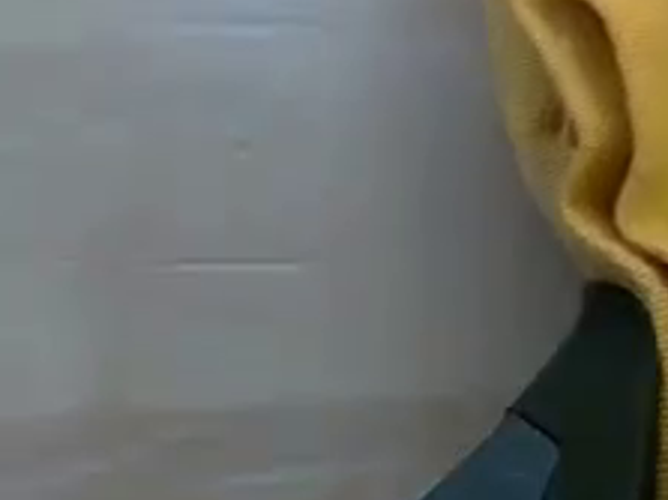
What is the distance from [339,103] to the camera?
118mm

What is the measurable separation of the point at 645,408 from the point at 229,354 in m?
0.062

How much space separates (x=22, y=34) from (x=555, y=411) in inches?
3.22

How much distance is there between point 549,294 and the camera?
115 millimetres

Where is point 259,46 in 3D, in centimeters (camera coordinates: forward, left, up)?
(11.9, 0.8, 2.4)

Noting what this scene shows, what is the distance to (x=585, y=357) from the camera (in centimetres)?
8.3

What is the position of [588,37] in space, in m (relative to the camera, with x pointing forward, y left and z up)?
(0.106, -0.029, 0.024)

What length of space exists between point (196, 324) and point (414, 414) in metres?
0.028

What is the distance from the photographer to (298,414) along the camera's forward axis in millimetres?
123

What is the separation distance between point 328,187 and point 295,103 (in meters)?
0.011

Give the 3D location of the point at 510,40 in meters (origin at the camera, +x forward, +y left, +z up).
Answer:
(0.110, -0.020, 0.024)

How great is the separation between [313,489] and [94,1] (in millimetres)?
64

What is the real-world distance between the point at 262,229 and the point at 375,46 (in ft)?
0.084

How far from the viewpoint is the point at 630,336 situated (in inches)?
3.44

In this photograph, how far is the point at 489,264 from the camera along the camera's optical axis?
117 mm

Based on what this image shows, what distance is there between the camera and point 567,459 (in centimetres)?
6.6

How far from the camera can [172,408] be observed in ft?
0.412

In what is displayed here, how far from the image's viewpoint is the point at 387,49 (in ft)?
0.380
